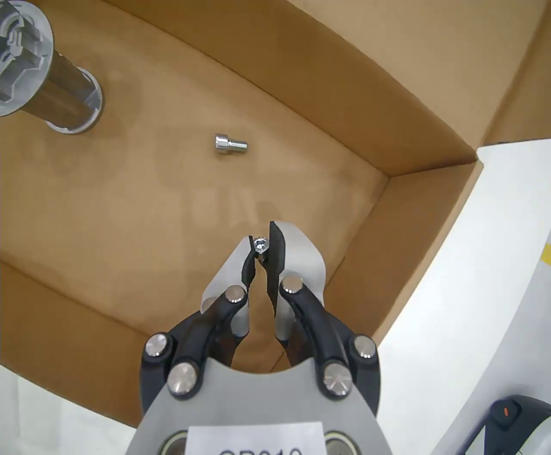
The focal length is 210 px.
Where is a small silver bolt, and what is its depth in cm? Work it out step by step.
Pixel: (226, 146)
Endpoints: (214, 141), (246, 149)
Span in pixels = sqrt((246 - 214)^2 + (149 - 141)^2) = 33 px
Real span: about 2.2 cm
Depth = focal length * real span / span in pixels = 210 * 2.2 / 33 = 14.0 cm
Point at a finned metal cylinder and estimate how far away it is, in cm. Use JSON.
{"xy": [54, 90], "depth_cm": 9.9}
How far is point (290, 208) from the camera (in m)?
0.154
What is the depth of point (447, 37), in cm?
8.1
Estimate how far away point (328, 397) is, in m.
0.052
